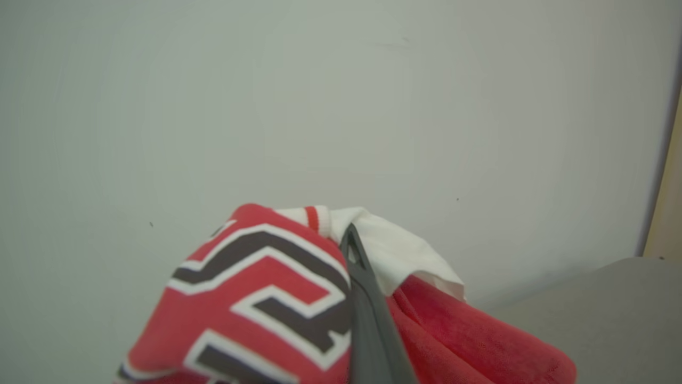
Input: What depth would a depth sensor at the camera report for the spot at (x=543, y=154)? Use a full sentence.
Output: The distance between the camera and the spot at (x=543, y=154) comes out to 508 millimetres.
Input: Compute the depth difference, the spot at (x=459, y=138) minus the spot at (x=111, y=78). Answer in a sentence.
Output: The front-to-back separation from the spot at (x=111, y=78) back to the spot at (x=459, y=138) is 124 millimetres.
Input: Pick the nearer of the spot at (x=59, y=48) and the spot at (x=450, y=185). Answer in a sentence.
Output: Of the spot at (x=450, y=185) and the spot at (x=59, y=48), the one nearer the lens is the spot at (x=59, y=48).
